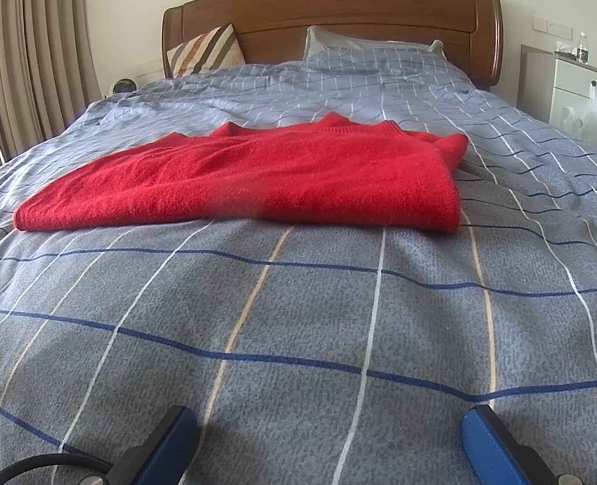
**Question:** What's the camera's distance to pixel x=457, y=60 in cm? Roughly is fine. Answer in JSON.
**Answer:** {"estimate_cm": 146}

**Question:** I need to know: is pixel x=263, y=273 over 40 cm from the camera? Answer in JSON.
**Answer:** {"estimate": false}

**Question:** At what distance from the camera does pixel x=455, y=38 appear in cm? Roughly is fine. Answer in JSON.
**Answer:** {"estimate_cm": 142}

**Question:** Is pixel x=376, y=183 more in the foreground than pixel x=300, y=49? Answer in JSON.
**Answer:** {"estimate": true}

